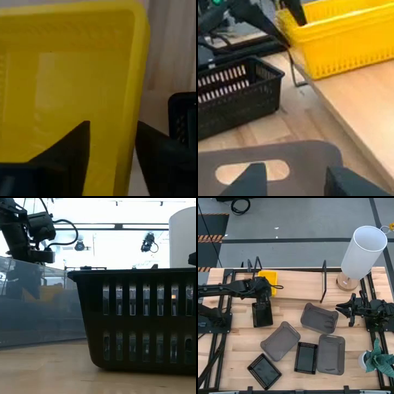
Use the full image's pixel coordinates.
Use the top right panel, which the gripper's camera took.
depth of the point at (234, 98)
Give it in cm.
51.0 cm
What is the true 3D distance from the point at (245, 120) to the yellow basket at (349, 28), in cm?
18.1 cm
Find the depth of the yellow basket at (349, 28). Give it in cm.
49.8 cm
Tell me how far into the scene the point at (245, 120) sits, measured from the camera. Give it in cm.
53.0 cm
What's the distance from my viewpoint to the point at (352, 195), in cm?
8.7 cm
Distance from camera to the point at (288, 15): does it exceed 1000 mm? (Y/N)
N
